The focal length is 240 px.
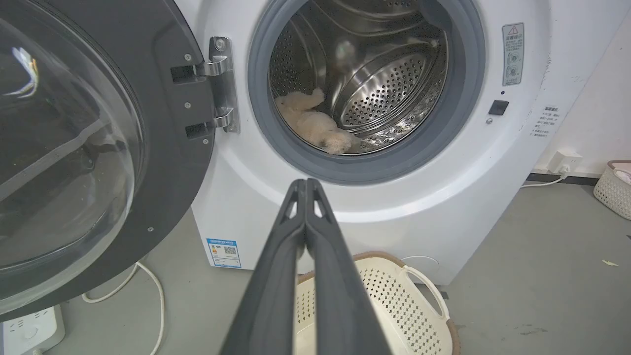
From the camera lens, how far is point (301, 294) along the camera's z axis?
1.605ft

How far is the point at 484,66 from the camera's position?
34.0cm

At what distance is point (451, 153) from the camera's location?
0.427m

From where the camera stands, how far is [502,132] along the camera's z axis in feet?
1.298

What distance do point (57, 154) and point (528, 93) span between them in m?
0.615

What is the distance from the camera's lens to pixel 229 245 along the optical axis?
0.584 metres

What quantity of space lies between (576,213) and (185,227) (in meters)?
1.427

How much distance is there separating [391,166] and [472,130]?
0.470ft

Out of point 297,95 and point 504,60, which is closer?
point 504,60

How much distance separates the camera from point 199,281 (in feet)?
2.099

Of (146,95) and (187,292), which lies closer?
(146,95)

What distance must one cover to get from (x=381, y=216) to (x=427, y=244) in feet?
0.457

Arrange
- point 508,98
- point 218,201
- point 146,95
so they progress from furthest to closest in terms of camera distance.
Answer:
point 218,201 > point 508,98 > point 146,95

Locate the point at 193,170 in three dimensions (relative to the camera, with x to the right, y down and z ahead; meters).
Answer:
(-0.184, -0.025, 0.374)

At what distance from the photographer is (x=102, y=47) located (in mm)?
243

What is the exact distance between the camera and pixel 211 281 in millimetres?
641

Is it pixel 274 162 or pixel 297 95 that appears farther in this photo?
pixel 297 95

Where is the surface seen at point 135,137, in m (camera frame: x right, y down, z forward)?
(-0.221, -0.061, 0.298)

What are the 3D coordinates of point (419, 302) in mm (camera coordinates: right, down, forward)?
(223, 245, 509)

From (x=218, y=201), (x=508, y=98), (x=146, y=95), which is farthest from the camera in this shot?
(x=218, y=201)

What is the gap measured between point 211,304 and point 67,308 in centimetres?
34.9

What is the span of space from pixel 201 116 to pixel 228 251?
0.364 m

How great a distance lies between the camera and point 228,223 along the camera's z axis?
53.6cm
